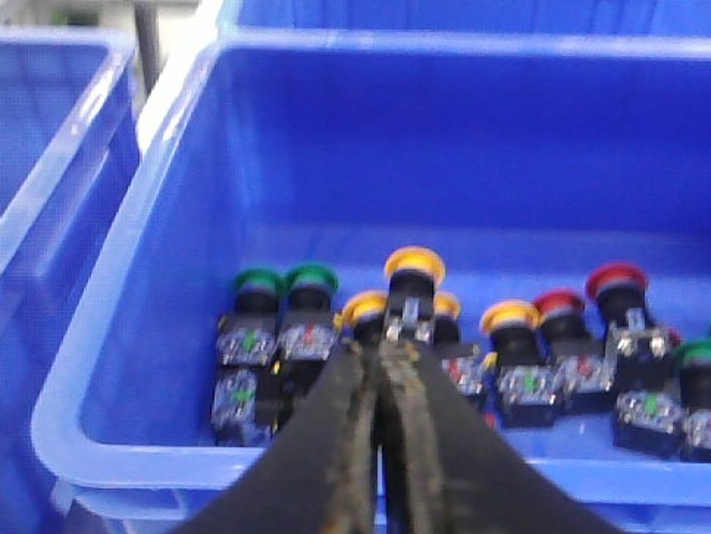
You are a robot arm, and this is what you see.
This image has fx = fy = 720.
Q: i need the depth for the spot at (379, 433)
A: 11.9 cm
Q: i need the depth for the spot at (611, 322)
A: 42.9 cm
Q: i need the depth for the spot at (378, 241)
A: 55.6 cm
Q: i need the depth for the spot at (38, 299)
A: 33.9 cm
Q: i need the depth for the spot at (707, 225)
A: 55.2 cm
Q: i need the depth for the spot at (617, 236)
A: 56.2 cm
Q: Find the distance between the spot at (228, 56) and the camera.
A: 46.5 cm
